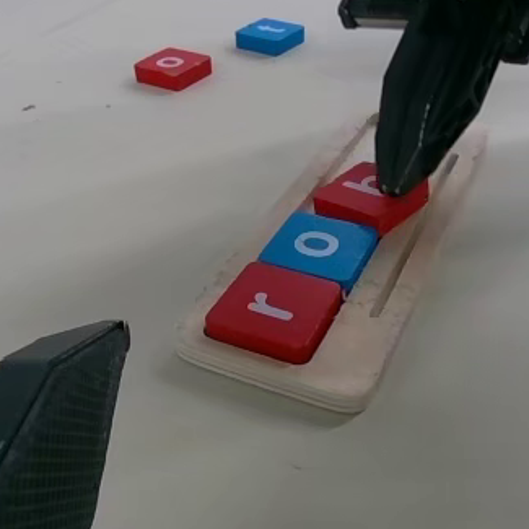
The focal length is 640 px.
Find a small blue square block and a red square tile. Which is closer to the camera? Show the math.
Small blue square block: at (327, 248), depth: about 21.5 cm
Red square tile: at (274, 313), depth: about 19.2 cm
Compare the depths: 19.2 < 21.5
Closer: red square tile
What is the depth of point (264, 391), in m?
0.18
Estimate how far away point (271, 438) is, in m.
0.17
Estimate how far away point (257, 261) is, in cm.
21.3
